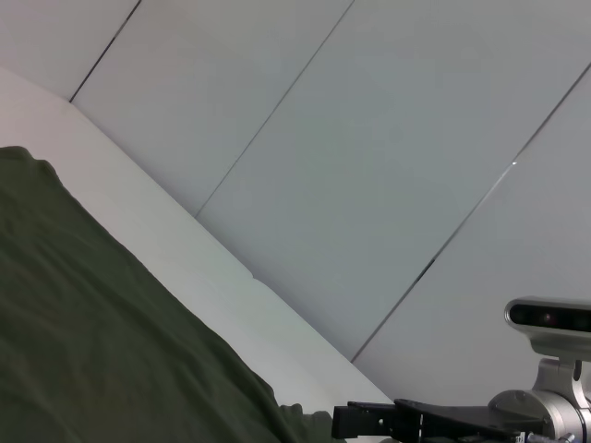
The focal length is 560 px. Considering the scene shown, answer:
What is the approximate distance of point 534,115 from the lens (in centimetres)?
85.2

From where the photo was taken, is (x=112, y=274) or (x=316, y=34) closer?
(x=112, y=274)

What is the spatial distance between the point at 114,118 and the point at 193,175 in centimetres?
22.4

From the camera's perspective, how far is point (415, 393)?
0.86 metres

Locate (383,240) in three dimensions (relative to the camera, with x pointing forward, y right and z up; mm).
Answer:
(912, 153, -24)

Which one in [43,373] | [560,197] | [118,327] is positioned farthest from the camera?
[560,197]

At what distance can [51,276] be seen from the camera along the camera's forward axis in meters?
0.44

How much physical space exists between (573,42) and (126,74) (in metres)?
0.81

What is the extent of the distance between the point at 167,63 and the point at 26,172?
0.57 metres

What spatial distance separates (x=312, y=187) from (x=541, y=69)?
1.304ft

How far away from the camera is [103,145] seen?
102.6 cm

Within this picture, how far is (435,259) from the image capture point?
877mm

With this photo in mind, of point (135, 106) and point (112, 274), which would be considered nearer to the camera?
point (112, 274)

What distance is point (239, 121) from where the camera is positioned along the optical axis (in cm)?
104.7

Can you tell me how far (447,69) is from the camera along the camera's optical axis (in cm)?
91.5

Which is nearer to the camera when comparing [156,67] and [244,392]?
[244,392]

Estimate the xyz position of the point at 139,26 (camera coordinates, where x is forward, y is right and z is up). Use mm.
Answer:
(1138, -300, 401)

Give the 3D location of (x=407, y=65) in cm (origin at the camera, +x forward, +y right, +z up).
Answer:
(94.2, 19.7, 26.7)

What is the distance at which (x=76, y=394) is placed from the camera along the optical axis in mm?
333

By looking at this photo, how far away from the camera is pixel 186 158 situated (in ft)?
3.53

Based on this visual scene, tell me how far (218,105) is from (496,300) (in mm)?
601

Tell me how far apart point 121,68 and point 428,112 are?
0.63 meters

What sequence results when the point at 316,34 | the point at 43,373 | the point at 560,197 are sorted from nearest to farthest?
the point at 43,373 → the point at 560,197 → the point at 316,34
